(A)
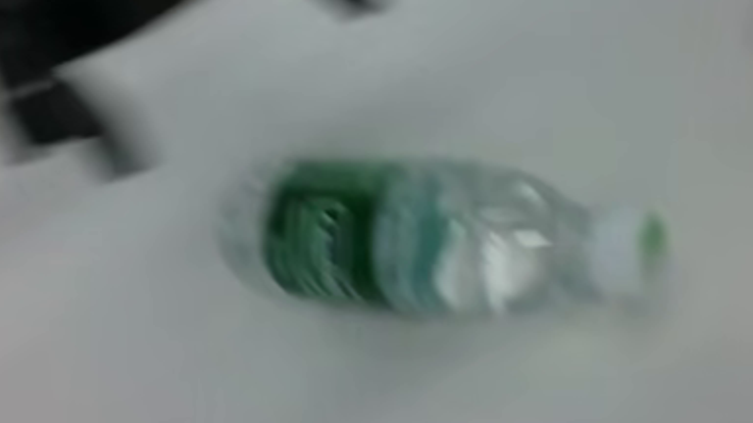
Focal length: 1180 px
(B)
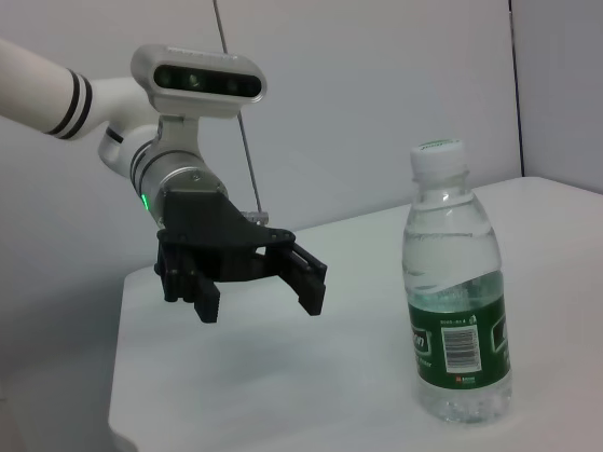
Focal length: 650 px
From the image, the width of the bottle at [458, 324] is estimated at 59 millimeters.
